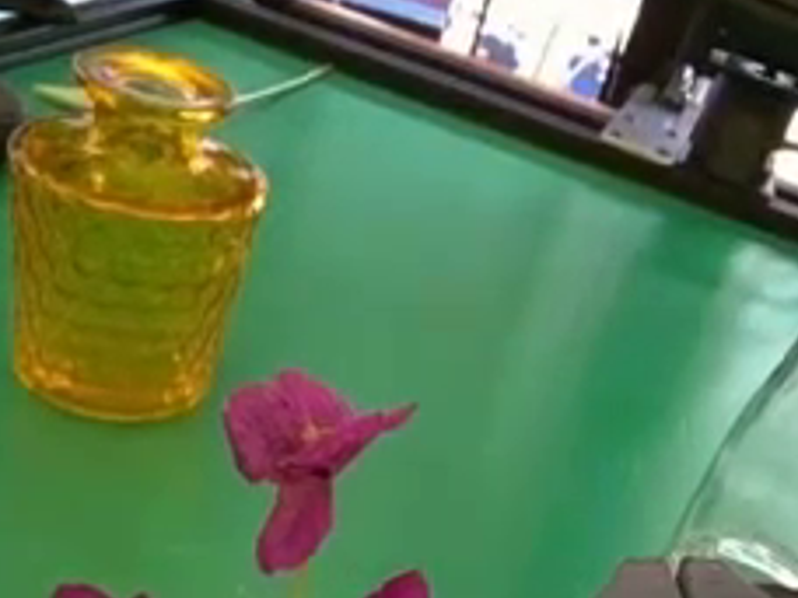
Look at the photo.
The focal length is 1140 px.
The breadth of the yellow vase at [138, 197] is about 6.8 cm.
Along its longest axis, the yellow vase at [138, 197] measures 11.1 cm.
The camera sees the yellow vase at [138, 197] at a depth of 32.4 cm.
